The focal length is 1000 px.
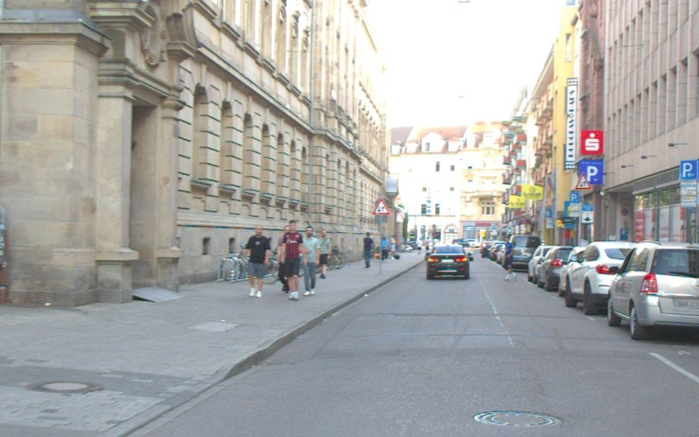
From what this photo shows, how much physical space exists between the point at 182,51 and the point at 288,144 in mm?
22154

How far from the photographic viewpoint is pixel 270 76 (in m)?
40.5

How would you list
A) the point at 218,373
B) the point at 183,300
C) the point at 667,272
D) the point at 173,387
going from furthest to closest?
the point at 183,300 → the point at 667,272 → the point at 218,373 → the point at 173,387

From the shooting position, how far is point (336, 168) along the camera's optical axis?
5541 centimetres

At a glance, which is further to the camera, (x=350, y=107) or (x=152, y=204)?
(x=350, y=107)

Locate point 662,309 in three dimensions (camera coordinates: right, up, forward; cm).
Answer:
(506, -140, 1623)

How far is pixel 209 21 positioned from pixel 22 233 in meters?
13.6

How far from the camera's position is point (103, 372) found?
1140cm

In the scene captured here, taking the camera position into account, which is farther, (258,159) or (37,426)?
(258,159)

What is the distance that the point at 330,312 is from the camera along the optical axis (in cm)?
2155

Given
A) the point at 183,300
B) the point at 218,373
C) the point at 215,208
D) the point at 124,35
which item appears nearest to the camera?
the point at 218,373

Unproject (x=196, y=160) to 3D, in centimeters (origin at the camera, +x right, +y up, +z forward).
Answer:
(-469, 169, 3072)

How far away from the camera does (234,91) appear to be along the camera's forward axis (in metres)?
34.1

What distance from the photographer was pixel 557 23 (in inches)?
2798

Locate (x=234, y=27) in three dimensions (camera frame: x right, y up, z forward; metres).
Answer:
(-3.90, 6.15, 34.09)

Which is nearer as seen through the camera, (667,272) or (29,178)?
(667,272)

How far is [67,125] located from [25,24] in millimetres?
1882

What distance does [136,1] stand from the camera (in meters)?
19.2

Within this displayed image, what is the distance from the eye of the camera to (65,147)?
18.4 meters

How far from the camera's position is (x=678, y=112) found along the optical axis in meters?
35.6

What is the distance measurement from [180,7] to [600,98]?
36824 mm

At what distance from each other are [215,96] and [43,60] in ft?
43.0

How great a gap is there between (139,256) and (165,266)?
0.64 metres
